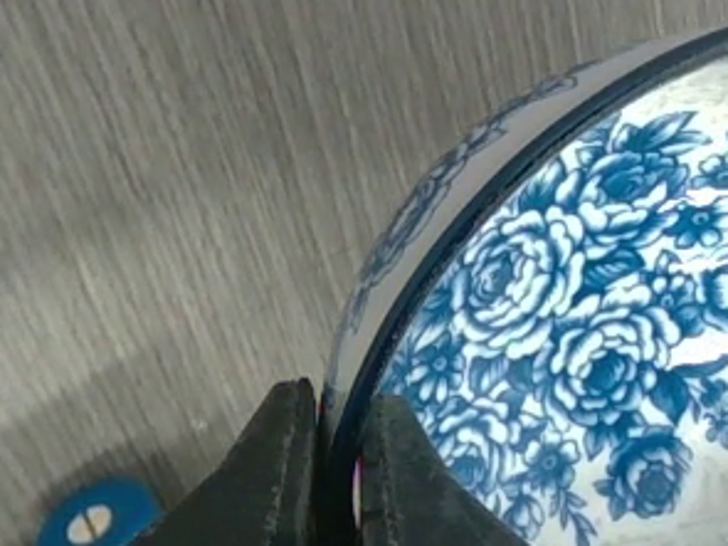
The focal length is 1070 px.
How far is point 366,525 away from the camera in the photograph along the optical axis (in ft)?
0.301

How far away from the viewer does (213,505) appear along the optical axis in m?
0.096

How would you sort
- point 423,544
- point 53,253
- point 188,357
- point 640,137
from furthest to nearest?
point 188,357
point 53,253
point 640,137
point 423,544

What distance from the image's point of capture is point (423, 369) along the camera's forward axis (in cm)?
16.3

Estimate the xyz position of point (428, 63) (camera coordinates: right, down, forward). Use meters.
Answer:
(0.014, -0.045, 0.231)

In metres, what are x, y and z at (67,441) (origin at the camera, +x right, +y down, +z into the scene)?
(-0.063, 0.036, 0.226)

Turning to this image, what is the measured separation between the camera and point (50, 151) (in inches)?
7.94

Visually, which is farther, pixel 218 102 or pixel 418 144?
pixel 418 144

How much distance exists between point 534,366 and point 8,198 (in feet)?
0.338

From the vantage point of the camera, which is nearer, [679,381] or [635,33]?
[679,381]

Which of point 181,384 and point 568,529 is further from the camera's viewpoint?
point 181,384

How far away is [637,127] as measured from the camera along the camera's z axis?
16.1 centimetres

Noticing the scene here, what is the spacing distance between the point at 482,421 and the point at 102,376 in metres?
0.090

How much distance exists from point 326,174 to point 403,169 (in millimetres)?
19

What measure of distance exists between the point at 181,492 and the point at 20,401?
4.6 centimetres

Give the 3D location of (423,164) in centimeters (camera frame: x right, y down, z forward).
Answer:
(1.3, -2.4, 24.1)

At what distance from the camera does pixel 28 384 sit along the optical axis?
8.56 inches

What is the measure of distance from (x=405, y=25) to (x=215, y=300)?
0.071m

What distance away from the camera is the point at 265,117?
0.219 metres

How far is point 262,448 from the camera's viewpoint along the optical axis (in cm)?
11.2

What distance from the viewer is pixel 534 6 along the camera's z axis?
0.238 m

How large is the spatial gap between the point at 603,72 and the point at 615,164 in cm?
4.1

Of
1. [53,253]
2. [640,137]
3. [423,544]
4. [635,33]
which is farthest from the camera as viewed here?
[635,33]
